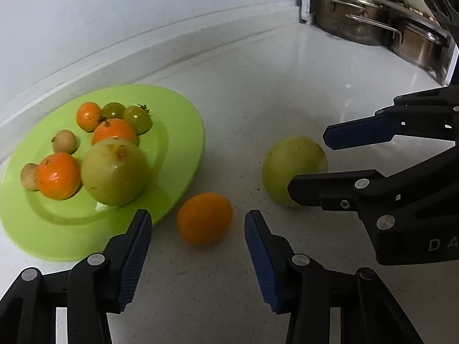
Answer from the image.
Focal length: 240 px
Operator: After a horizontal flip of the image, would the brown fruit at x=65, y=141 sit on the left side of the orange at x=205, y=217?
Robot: no
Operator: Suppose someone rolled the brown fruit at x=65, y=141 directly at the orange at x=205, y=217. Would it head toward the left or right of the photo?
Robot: right
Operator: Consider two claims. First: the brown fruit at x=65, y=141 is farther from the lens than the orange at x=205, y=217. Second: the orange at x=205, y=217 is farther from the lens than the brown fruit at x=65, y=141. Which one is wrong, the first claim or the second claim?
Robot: the second claim
